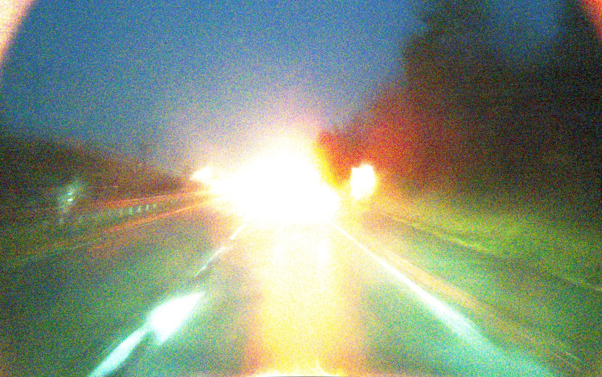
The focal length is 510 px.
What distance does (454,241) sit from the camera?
12.8 meters

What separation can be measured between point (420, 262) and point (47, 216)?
9597 millimetres

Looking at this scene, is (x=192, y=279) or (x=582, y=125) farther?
(x=582, y=125)

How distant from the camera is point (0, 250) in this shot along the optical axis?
31.7 feet

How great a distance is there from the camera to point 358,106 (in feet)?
131

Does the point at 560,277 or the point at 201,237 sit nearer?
the point at 560,277

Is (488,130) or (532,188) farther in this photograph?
(488,130)

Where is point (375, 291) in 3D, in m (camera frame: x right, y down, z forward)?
(1.01, 1.47, 7.38)

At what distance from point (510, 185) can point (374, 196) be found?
21497 mm

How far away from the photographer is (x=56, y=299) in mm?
6666

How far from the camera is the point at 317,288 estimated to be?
292 inches

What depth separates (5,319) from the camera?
5753 mm

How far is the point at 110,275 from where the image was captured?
325 inches

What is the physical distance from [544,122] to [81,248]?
1467 centimetres

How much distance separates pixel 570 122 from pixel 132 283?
47.3ft

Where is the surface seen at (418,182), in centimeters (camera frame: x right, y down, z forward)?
(780, -17, 3518)

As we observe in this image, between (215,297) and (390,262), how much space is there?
4.47 meters

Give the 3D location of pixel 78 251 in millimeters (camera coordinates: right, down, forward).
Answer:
(-5259, 1441, 11701)

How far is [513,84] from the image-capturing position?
64.4 feet

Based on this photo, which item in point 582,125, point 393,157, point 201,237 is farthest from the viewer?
point 393,157

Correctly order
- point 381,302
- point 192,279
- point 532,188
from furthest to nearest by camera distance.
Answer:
point 532,188, point 192,279, point 381,302

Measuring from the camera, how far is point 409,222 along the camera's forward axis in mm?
20439

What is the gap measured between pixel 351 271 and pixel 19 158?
33.9 metres
